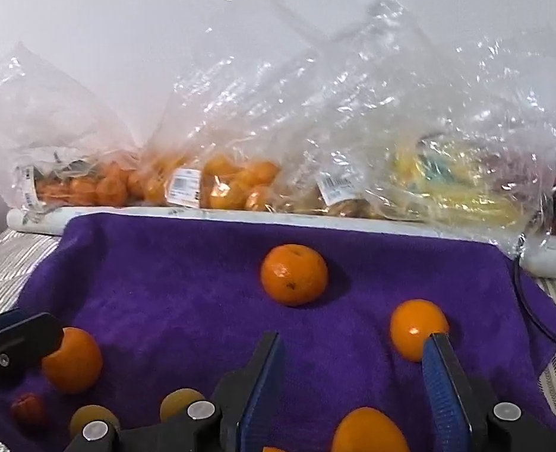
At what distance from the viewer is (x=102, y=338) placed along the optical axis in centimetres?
22.9

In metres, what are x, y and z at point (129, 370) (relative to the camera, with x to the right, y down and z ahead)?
(-0.096, 0.086, 0.202)

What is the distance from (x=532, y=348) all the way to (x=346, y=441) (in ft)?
0.417

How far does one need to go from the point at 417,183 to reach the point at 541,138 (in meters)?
0.106

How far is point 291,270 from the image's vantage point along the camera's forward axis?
0.222 meters

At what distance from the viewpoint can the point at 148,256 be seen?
28.7cm

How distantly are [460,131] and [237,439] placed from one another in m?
0.283

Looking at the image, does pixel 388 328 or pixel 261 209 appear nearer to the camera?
pixel 388 328

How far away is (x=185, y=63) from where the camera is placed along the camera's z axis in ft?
1.136

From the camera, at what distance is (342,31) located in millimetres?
326

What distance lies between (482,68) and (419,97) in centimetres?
6.1

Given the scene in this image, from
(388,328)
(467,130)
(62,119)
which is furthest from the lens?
(62,119)

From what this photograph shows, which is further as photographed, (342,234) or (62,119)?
(62,119)

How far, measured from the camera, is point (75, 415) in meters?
0.149

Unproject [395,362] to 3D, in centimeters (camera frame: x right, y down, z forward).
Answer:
(6.2, 7.4, 18.1)

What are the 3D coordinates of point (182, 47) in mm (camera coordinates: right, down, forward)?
(-122, -208, 387)

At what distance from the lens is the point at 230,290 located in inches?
9.99

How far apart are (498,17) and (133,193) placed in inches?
17.61

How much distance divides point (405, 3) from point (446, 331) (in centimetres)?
31.9

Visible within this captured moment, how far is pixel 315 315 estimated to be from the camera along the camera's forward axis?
222 millimetres

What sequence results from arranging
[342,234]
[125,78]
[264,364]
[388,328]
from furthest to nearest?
1. [125,78]
2. [342,234]
3. [388,328]
4. [264,364]

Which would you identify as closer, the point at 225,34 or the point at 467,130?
the point at 467,130

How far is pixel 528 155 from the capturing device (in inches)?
8.66
